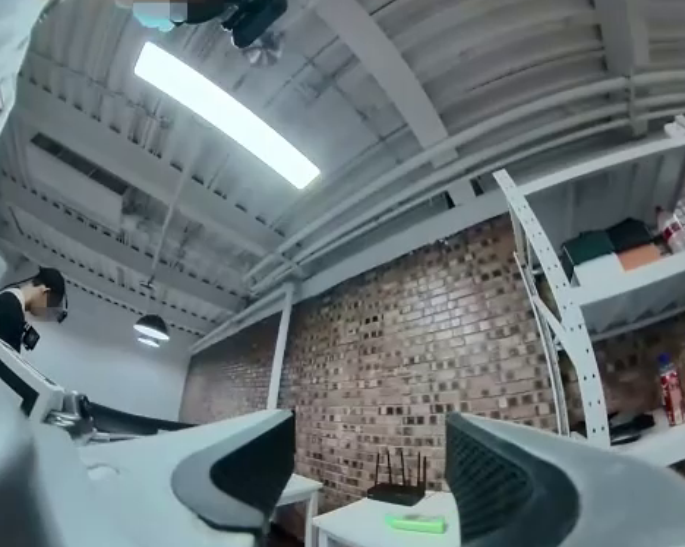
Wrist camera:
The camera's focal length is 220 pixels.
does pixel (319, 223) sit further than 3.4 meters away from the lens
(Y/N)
N

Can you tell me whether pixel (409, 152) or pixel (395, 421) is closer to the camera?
Pixel (395, 421)

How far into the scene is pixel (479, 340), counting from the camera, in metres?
1.03 meters

